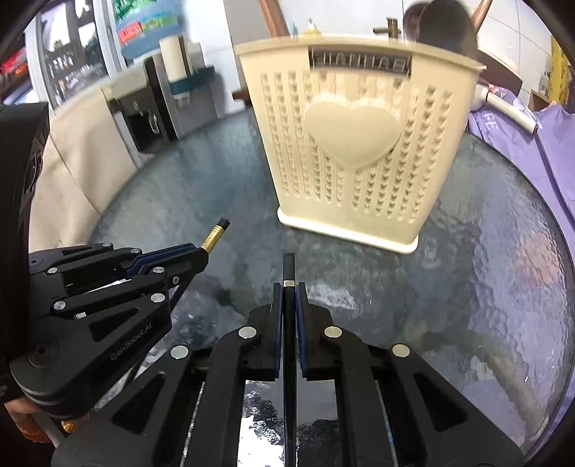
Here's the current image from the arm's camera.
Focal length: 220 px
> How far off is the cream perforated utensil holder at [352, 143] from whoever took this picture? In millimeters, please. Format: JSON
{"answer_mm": 122}
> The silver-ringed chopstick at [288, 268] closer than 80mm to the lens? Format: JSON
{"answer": false}
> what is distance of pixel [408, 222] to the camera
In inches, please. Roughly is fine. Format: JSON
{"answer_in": 6}
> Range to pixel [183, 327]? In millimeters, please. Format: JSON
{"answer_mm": 154}
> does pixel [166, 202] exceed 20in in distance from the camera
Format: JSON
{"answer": false}
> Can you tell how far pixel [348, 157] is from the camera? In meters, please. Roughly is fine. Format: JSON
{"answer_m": 0.13}
